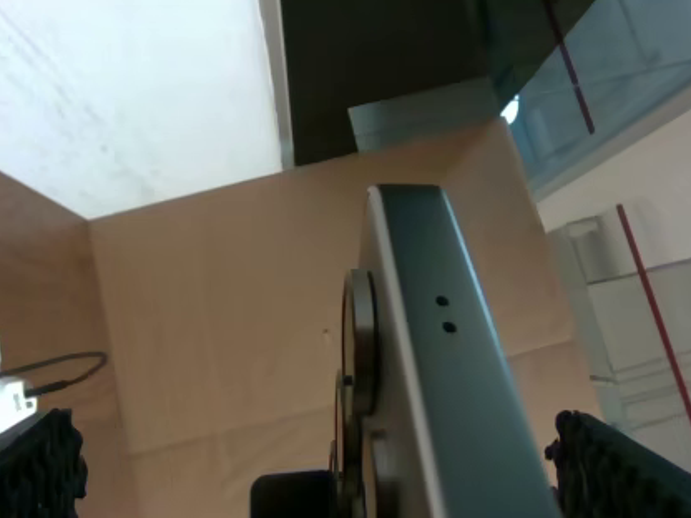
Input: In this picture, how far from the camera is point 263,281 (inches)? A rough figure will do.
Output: 36 inches
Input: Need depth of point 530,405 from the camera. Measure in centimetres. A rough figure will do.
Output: 89 centimetres
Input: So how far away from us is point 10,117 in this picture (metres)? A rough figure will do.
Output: 0.55 metres
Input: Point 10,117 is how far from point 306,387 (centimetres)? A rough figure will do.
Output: 57 centimetres
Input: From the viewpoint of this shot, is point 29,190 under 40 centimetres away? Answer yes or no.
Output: No
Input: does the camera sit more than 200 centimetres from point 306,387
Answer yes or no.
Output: No
